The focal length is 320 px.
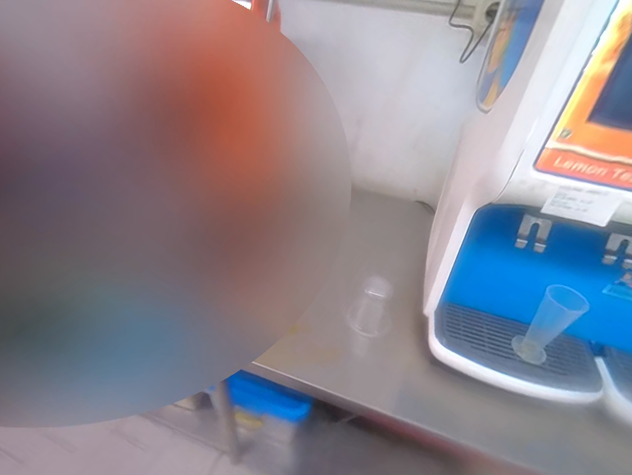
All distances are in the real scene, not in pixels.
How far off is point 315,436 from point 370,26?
4.351 feet

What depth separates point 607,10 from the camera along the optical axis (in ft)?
0.867

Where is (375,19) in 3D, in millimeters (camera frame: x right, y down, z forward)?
(159, -582, 870)

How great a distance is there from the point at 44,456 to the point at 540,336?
1.608m

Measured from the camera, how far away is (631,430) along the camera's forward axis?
0.742 metres

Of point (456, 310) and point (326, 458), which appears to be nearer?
point (456, 310)

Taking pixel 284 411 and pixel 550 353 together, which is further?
pixel 284 411

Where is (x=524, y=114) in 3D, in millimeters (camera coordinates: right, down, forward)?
(212, -125, 330)

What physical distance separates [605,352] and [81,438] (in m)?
1.615

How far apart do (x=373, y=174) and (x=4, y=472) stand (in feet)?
5.383

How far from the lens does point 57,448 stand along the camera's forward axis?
1182 millimetres

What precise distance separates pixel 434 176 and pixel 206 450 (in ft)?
4.130

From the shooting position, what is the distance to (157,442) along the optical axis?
1204mm

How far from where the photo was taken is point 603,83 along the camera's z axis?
29.1 centimetres

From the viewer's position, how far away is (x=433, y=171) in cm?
103.9

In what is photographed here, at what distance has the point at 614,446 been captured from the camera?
2.503 ft

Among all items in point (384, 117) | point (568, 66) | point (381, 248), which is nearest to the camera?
point (568, 66)

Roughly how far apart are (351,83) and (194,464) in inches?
55.76

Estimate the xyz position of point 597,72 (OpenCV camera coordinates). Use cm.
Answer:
(25.0, -14.6, 28.8)

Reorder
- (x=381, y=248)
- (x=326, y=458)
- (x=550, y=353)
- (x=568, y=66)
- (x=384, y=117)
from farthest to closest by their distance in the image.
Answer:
1. (x=326, y=458)
2. (x=384, y=117)
3. (x=381, y=248)
4. (x=550, y=353)
5. (x=568, y=66)

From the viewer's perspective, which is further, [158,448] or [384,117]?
[158,448]

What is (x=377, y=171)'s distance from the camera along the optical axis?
1.069 metres

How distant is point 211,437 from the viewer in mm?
1197
